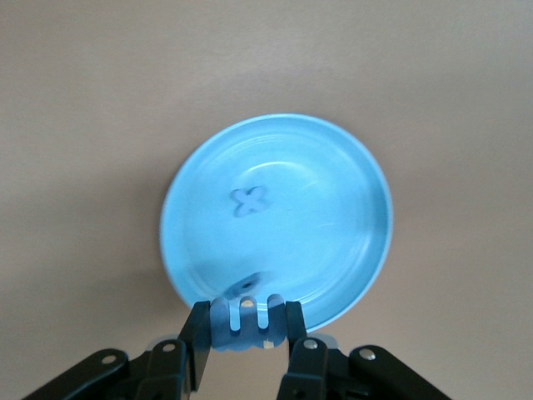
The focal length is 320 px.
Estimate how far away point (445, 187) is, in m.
0.317
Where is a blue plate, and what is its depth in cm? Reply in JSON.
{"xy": [278, 208], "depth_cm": 28.7}
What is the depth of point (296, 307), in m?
0.147
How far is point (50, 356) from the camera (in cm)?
28.2
